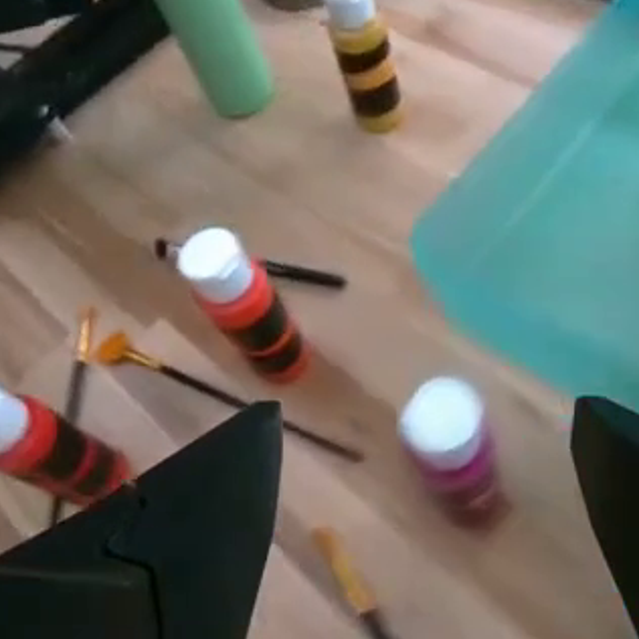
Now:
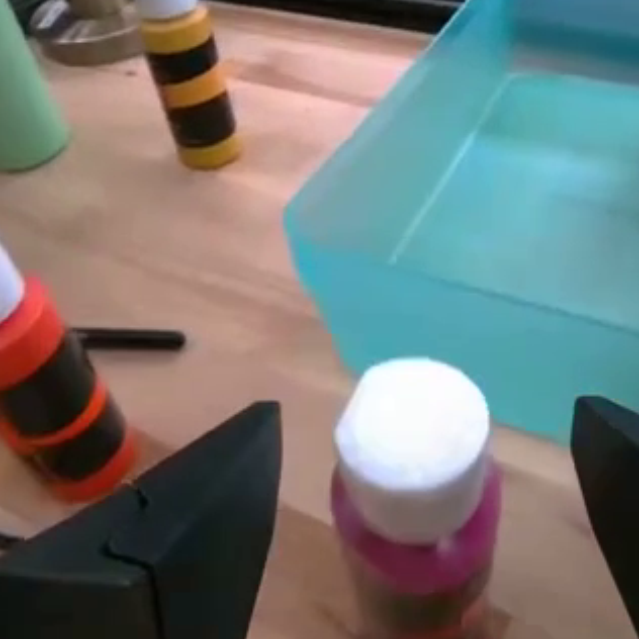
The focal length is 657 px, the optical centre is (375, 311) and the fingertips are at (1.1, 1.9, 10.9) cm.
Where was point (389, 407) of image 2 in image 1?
[428, 411]
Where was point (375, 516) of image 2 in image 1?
[420, 457]
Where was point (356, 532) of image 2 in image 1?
[413, 460]
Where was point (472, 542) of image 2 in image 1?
[473, 473]
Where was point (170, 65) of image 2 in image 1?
[353, 60]
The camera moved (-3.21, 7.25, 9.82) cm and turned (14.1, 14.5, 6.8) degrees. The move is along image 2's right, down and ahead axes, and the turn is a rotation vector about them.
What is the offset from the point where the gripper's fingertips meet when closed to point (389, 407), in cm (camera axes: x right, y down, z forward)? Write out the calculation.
Same point in image 1: (428, 411)
Lens distortion: small
Corrected for the turn = (428, 411) rotated by (-14.1, -14.5, -6.8) degrees = (281, 592)
Shift in y = 592 - 407 = 185 px
Pixels from centre = 592 - 311 = 281 px
Depth = (focal length * move down - pixels from centre * move ahead) / shift = (657 * 7.25 - 281 * 9.82) / 185 = (4763.25 - 2759.42) / 185 = 2003.83 / 185 = 10.8 cm
Right of the camera = (x - centre x) * depth / focal length = (389 - 375) * 10.8 / 657 = 0.2 cm
Down from the camera = (y - centre y) * depth / focal length = (407 - 311) * 10.8 / 657 = 1.6 cm
Offset = (right, down, depth) - fingertips = (0.2, 1.6, 10.8) - (1.1, 1.9, 10.9) = (-0.9, -0.3, -0.1) cm
If I closed now, would that point be between the fingertips? yes
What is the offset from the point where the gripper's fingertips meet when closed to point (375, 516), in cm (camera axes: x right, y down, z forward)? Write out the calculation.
Same point in image 1: (420, 457)
Lens distortion: small
Corrected for the turn = (420, 457) rotated by (-14.1, -14.5, -6.8) degrees = (278, 647)
Shift in y = 647 - 516 = 131 px
Pixels from centre = 647 - 311 = 336 px
Depth = (focal length * move down - pixels from centre * move ahead) / shift = (657 * 7.25 - 336 * 9.82) / 131 = (4763.25 - 3299.52) / 131 = 1463.73 / 131 = 11.2 cm
Right of the camera = (x - centre x) * depth / focal length = (375 - 375) * 11.2 / 657 = 0.0 cm
Down from the camera = (y - centre y) * depth / focal length = (516 - 311) * 11.2 / 657 = 3.5 cm
Offset = (right, down, depth) - fingertips = (0.0, 3.5, 11.2) - (1.1, 1.9, 10.9) = (-1.1, 1.6, 0.3) cm
If I closed now, would that point be between the fingertips? maybe
